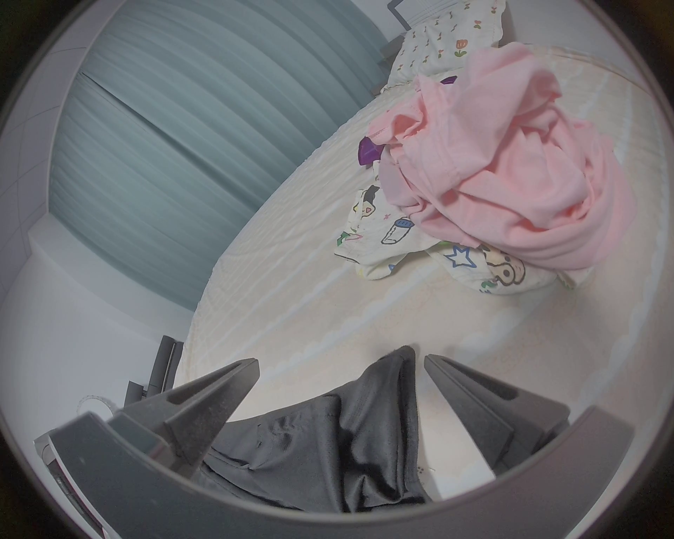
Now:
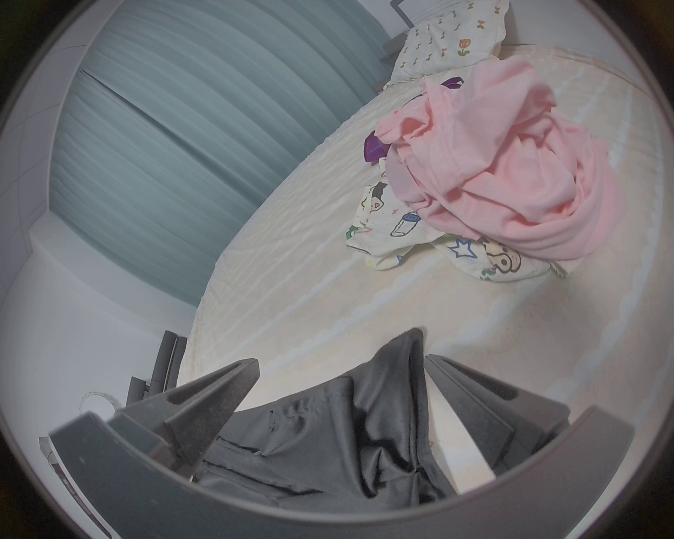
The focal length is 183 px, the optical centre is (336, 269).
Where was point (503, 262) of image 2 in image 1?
[506, 273]
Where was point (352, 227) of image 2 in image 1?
[343, 234]
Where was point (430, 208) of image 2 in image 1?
[423, 213]
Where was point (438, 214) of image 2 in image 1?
[432, 219]
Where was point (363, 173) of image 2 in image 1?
[357, 177]
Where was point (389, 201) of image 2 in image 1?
[380, 206]
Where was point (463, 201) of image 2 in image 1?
[459, 205]
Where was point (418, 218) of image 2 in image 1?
[411, 224]
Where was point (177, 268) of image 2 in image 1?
[175, 272]
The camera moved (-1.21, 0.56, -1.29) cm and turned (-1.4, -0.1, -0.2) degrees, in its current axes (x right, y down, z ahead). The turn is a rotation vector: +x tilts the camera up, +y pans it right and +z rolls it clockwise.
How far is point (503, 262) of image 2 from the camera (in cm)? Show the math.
In image 1: (506, 273)
Lens distortion: too large to triangulate
Depth ~ 10.2 cm
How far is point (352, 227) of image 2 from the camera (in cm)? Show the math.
In image 1: (343, 234)
Lens distortion: small
Corrected for the turn = (343, 234) rotated by (1.4, 0.1, 0.2) degrees = (343, 229)
Shift in x = 343 - 352 = -9 px, too small to triangulate
Depth ~ 25.6 cm
